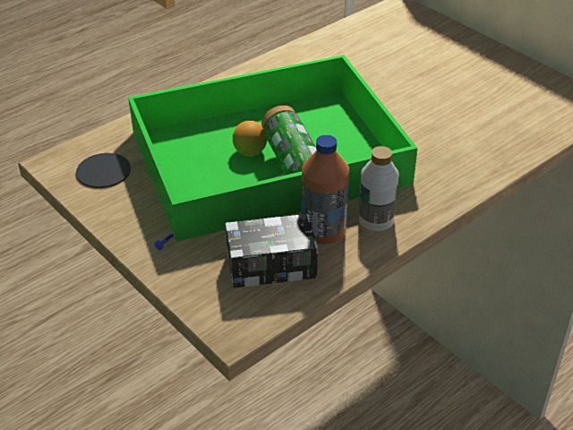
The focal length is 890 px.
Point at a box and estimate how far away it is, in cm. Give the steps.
Position in the image: (271, 250)
Endpoints: (227, 255), (316, 245)
Size in pixels = sqrt((316 - 227)**2 + (255 - 245)**2) = 90 px
Actual size ~ 12.7 cm
Distance from the camera = focal length * actual size / size in pixels = 890 * 12.7 / 90 = 125.6 cm
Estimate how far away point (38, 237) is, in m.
2.760
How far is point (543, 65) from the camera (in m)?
1.739
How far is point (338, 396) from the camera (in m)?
2.305
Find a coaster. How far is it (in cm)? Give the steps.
Position in the image: (103, 170)
Endpoints: (76, 170), (130, 170)
Size in pixels = 130 - 76 = 54 px
Actual size ~ 9.0 cm
Distance from the camera = focal length * actual size / size in pixels = 890 * 9.0 / 54 = 148.3 cm
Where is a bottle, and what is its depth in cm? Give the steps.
Position in the image: (378, 191)
Endpoints: (361, 187), (396, 190)
Size in pixels = sqrt((396 - 361)**2 + (190 - 187)**2) = 35 px
Actual size ~ 5.3 cm
Distance from the camera = focal length * actual size / size in pixels = 890 * 5.3 / 35 = 134.8 cm
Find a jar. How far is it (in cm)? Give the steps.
Position in the image: (287, 138)
Endpoints: (271, 148), (305, 130)
Size in pixels = sqrt((305 - 271)**2 + (148 - 130)**2) = 38 px
Actual size ~ 6.2 cm
Distance from the camera = focal length * actual size / size in pixels = 890 * 6.2 / 38 = 145.2 cm
